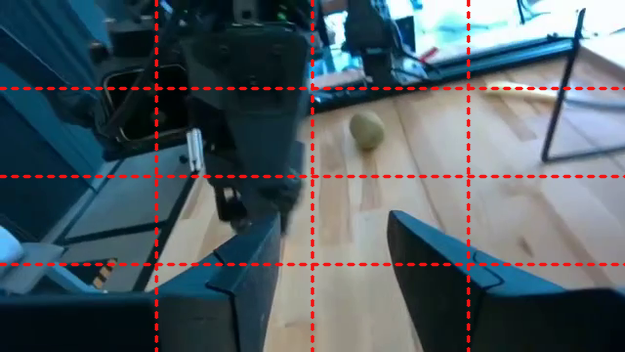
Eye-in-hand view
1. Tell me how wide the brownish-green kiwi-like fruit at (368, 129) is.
Roughly 4.9 cm
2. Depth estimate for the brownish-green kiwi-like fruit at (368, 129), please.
Roughly 48.8 cm
